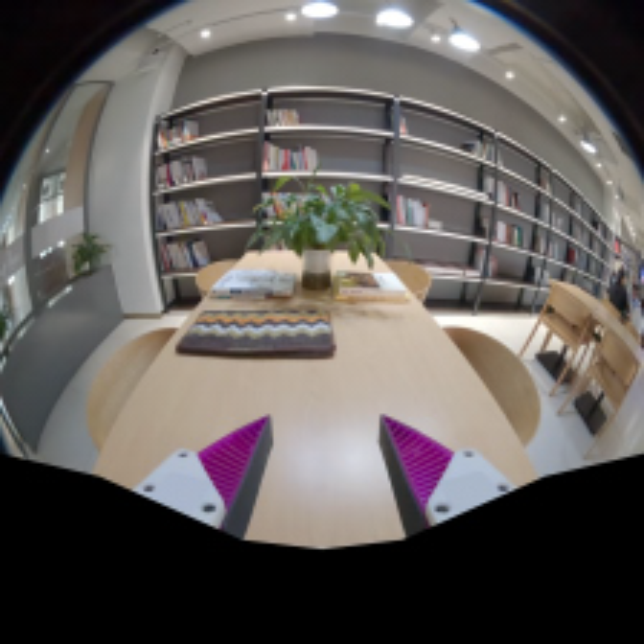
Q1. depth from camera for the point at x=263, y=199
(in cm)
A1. 183.1 centimetres

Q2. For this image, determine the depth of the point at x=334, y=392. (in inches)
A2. 15.9 inches

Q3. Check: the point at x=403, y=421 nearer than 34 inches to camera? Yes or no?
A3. yes

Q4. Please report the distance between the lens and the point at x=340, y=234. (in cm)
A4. 66.0 centimetres

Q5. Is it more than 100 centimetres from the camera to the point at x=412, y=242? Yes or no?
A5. yes

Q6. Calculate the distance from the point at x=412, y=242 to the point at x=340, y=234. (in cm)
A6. 190.9 centimetres

